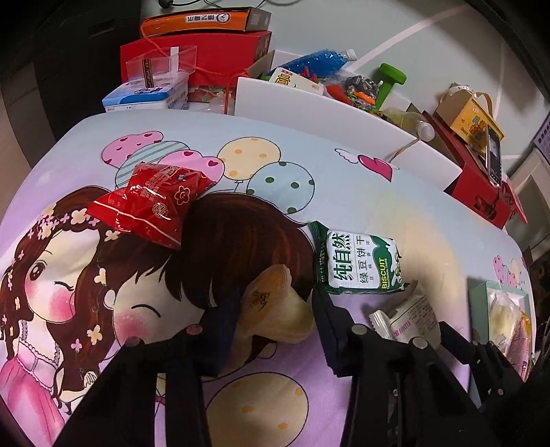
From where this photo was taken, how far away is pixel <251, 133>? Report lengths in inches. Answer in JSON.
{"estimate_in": 8.4}
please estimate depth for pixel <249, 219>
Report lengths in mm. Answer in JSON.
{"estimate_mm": 158}
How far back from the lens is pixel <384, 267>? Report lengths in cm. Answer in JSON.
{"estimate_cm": 13.6}
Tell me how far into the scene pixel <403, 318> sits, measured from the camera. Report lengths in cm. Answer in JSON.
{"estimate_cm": 12.5}
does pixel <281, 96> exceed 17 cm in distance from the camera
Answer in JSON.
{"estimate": true}
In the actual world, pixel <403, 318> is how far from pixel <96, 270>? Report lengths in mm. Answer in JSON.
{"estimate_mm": 220}
